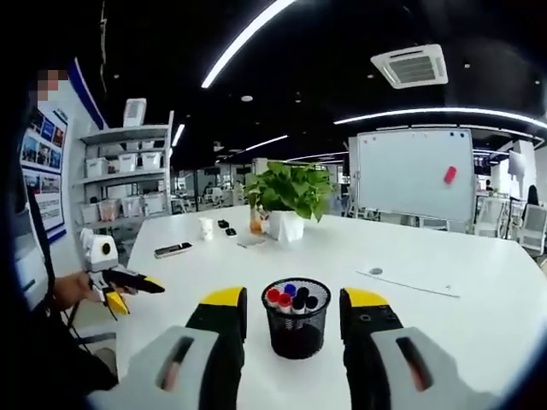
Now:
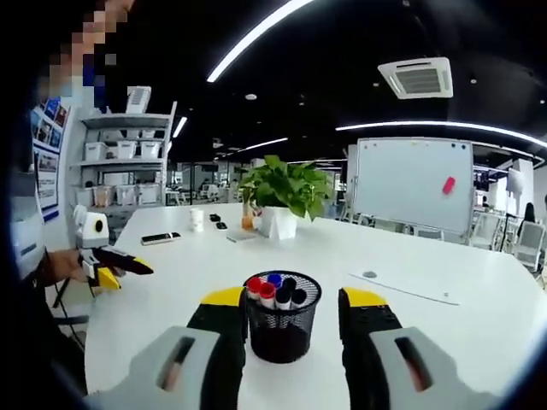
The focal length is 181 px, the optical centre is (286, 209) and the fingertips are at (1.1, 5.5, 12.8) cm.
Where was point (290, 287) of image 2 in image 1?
[304, 295]
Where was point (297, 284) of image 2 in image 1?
[310, 291]
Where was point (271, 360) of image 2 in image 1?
[289, 357]
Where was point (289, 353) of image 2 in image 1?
[305, 349]
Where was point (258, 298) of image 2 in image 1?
[277, 306]
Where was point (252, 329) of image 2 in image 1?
[271, 330]
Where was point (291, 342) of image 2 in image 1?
[307, 340]
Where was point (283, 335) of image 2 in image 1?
[299, 334]
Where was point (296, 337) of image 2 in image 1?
[310, 336]
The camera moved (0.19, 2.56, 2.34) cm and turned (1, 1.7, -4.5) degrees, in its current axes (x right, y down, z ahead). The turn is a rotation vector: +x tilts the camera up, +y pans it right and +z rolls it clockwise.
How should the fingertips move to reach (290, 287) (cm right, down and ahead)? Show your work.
Match in image 1: (304, 295)
Lens distortion: too large to triangulate
Estimated depth ~ 15.1 cm
Right of the camera ~ 0.4 cm
Down from the camera ~ 7.0 cm
From the fingertips = (right, down, depth) - fingertips = (0.4, 7.0, 15.1) - (1.1, 5.5, 12.8) = (-0.7, 1.5, 2.3) cm
Is that point where the fingertips would close? no
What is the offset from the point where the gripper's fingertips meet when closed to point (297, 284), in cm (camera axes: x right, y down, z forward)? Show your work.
Match in image 1: (310, 291)
Lens distortion: too large to triangulate
Estimated depth ~ 20.8 cm
Right of the camera ~ 1.4 cm
Down from the camera ~ 9.1 cm
From the fingertips = (right, down, depth) - fingertips = (1.4, 9.1, 20.8) - (1.1, 5.5, 12.8) = (0.3, 3.6, 8.0) cm
Is that point where the fingertips would close? no
